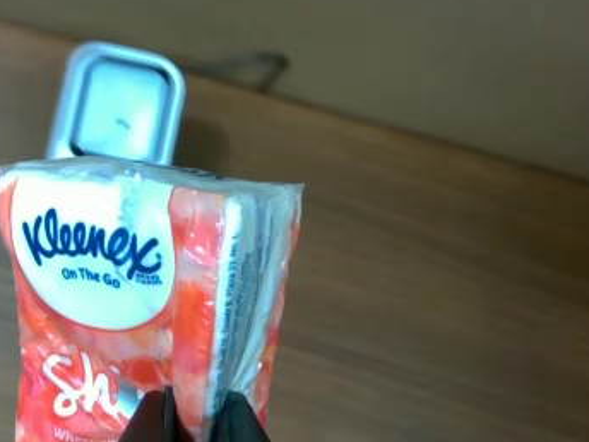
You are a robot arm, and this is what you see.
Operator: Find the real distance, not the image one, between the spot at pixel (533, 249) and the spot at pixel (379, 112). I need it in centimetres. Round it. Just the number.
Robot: 19
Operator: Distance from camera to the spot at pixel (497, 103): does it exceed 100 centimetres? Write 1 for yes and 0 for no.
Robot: 0
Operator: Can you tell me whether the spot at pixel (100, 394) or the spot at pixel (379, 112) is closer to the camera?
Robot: spot at pixel (100, 394)
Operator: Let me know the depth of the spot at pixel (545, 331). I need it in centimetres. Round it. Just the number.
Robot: 53
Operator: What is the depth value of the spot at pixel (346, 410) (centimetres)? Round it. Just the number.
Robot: 46
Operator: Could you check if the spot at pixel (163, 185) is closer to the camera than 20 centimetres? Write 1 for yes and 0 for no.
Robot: 1
